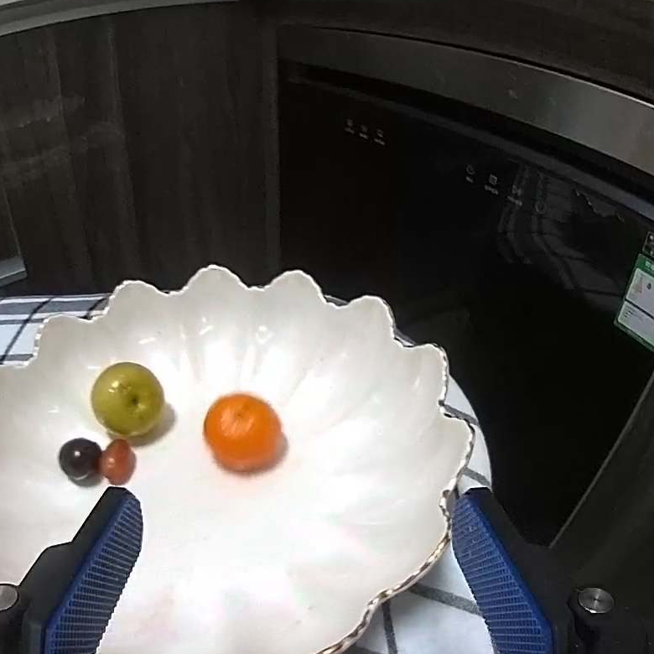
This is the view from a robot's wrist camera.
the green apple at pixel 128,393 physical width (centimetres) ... 4.8
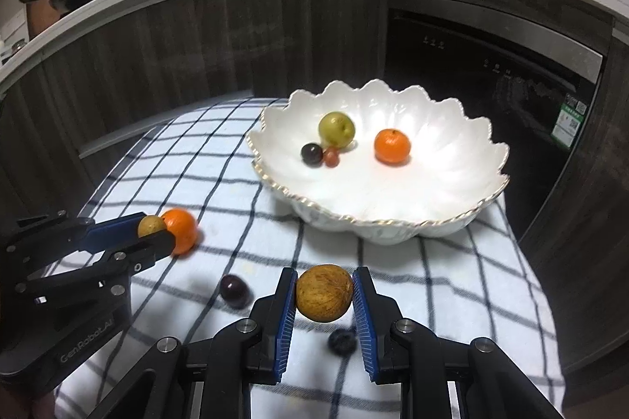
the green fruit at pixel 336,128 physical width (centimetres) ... 4.6
